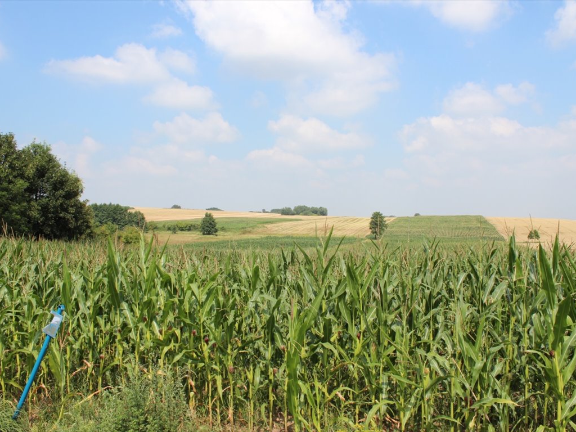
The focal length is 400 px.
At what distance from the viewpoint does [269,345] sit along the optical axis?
13.3 feet

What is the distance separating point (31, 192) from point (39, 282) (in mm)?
34559

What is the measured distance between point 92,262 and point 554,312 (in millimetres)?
6113

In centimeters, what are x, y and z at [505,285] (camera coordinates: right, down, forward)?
(213, 68, 393)

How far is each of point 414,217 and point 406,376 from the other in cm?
6434

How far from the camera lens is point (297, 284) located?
4495 mm

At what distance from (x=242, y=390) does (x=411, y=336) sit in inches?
74.3

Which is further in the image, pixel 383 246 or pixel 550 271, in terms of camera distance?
pixel 383 246

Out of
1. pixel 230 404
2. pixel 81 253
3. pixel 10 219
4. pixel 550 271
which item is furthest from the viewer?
pixel 10 219

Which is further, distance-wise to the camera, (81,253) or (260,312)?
(81,253)

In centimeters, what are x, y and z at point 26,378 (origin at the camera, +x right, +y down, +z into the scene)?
(-318, 197, 496)

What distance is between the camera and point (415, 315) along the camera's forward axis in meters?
3.97

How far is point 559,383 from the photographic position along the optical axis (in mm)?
3288

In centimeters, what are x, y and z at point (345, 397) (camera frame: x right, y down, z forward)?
(62, 197, 437)

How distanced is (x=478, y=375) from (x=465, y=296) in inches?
46.2

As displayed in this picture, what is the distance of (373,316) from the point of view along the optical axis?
3981mm

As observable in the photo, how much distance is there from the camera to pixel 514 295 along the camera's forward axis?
12.8ft

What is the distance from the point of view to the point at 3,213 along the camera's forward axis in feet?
98.1

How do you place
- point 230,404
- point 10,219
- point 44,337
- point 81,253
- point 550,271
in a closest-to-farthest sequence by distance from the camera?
point 550,271, point 230,404, point 44,337, point 81,253, point 10,219

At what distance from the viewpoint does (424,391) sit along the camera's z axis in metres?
3.51

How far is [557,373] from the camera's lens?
328 cm

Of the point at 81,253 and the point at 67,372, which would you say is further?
the point at 81,253

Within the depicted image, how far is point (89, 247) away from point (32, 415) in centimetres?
603
